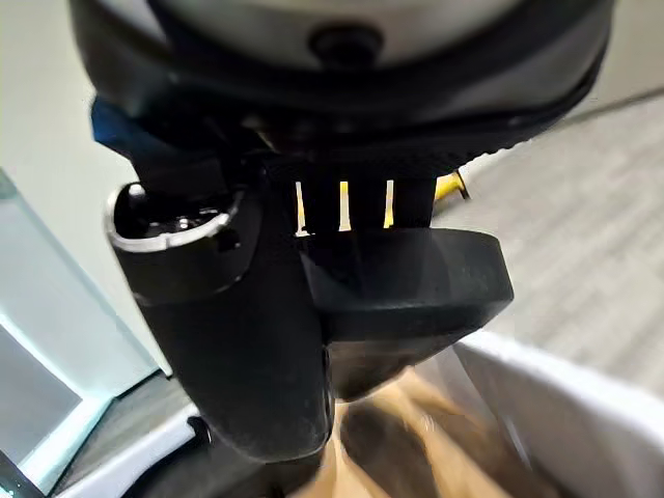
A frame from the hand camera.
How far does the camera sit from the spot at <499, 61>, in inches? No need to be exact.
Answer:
2
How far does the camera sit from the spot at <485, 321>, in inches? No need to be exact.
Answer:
4
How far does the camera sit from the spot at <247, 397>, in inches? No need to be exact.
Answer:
3
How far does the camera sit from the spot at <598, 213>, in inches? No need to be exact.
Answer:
41
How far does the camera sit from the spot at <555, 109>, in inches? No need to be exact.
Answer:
2
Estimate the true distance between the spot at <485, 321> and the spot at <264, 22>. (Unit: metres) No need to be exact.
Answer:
0.09
